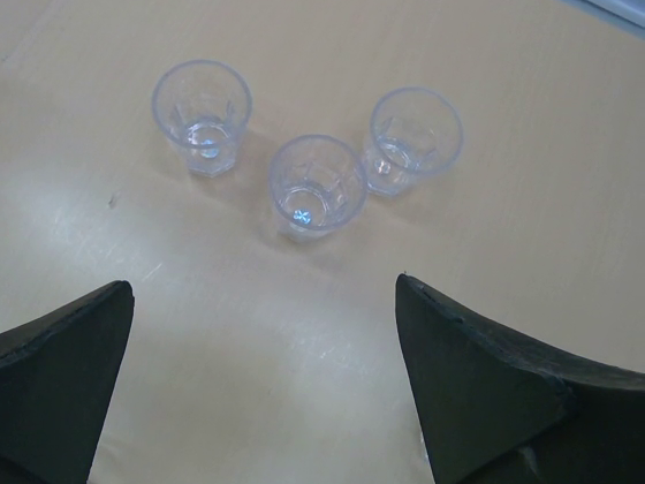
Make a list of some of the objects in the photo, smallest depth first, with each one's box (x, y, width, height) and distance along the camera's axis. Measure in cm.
clear plastic cup: [152, 60, 100, 116]; 34.3 cm
clear plastic cup: [268, 135, 99, 107]; 34.3 cm
clear plastic cup: [362, 88, 102, 109]; 35.2 cm

